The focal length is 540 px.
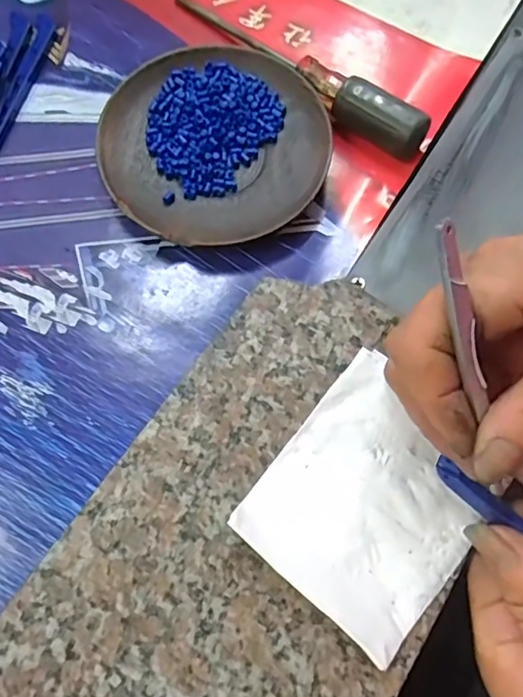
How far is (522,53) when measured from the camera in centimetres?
30.1

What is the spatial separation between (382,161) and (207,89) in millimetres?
99

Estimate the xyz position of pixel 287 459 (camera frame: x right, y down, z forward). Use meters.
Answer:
(0.010, 0.044, 0.213)

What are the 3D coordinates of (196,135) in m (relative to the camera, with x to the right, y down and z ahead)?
(-0.033, -0.109, 0.277)

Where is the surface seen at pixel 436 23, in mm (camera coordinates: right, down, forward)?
(103, -191, 317)

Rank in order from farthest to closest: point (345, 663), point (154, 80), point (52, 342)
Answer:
point (154, 80) > point (52, 342) > point (345, 663)

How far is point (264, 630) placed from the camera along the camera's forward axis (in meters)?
0.198

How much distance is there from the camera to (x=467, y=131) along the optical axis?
0.284 m

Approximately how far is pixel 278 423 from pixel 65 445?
0.096m

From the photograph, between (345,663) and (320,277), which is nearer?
(345,663)

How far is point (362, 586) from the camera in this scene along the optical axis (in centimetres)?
19.9

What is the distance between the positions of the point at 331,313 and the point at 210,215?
0.269 feet

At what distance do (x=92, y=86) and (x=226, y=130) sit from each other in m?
0.085

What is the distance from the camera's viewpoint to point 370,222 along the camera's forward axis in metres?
0.272

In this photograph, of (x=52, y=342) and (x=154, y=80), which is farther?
(x=154, y=80)

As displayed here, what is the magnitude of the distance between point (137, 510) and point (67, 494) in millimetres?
43

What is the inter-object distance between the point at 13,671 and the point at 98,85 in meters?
0.282

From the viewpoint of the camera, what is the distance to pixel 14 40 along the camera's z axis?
0.303 metres

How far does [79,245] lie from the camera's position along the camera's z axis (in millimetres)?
268

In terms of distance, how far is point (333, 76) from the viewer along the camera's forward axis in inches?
11.01

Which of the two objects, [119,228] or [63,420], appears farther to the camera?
[119,228]

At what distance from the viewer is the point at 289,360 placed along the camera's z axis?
22.9 centimetres

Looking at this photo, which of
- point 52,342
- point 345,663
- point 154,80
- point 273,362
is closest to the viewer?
point 345,663
